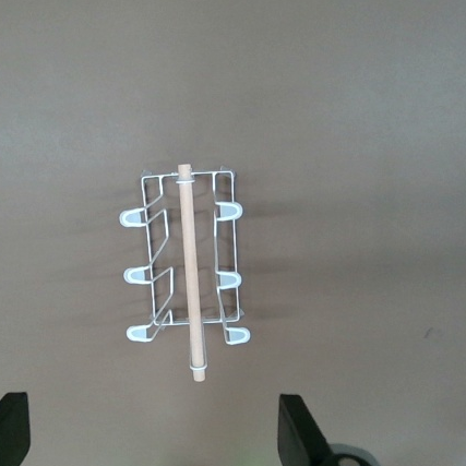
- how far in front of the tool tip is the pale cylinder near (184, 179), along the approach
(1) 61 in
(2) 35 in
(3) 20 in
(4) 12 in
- 4
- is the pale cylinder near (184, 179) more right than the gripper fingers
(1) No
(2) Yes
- 2
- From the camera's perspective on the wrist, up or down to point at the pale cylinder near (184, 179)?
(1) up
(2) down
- 1
